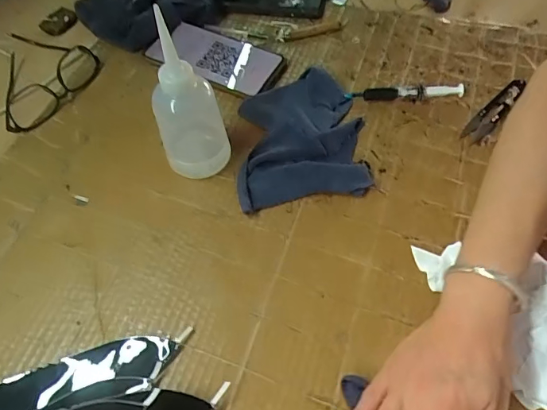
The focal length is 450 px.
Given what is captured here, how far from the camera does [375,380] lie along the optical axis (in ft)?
1.135

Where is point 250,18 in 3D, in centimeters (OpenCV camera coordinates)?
(-3.0, -23.8, 58.0)

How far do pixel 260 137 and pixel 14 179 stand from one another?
25.7cm

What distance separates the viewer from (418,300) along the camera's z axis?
392 millimetres

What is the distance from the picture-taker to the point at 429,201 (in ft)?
1.440

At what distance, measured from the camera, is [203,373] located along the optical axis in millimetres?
366

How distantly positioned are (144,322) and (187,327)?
0.127ft

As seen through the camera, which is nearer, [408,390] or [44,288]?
[408,390]

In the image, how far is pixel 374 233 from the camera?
42.7 cm

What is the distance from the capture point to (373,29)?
1.875ft

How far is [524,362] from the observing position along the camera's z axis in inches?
13.90

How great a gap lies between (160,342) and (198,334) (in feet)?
0.104

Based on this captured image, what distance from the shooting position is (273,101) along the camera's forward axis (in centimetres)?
49.1

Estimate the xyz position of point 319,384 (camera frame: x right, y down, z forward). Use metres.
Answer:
(0.036, 0.143, 0.361)

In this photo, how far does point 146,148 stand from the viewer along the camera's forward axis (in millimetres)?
482

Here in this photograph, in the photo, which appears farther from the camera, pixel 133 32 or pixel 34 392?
pixel 133 32

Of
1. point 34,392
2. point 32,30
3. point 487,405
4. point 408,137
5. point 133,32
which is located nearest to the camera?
point 487,405

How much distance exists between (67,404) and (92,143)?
0.270 m

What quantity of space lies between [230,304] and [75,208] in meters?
0.189

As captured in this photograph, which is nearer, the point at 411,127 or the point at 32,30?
the point at 411,127

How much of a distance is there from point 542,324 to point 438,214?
0.126 m

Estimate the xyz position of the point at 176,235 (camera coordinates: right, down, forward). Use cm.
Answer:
(-9.2, 2.9, 43.3)

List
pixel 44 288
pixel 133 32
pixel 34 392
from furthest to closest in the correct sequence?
pixel 133 32 → pixel 44 288 → pixel 34 392
